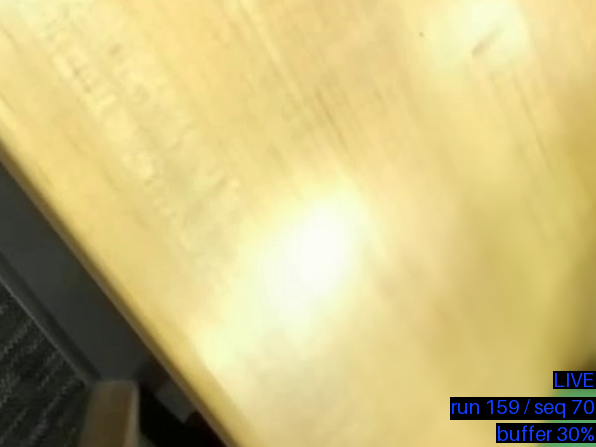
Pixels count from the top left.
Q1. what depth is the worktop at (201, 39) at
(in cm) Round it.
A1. approx. 32 cm

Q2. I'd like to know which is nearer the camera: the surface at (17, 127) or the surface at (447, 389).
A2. the surface at (17, 127)

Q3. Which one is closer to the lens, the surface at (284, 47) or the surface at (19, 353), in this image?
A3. the surface at (284, 47)

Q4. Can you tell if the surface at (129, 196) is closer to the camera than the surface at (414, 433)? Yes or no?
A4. yes

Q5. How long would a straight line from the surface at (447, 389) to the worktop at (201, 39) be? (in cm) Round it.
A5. approx. 19 cm

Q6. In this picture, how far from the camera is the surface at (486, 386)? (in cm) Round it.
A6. approx. 43 cm

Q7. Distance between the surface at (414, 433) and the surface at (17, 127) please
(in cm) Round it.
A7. approx. 22 cm

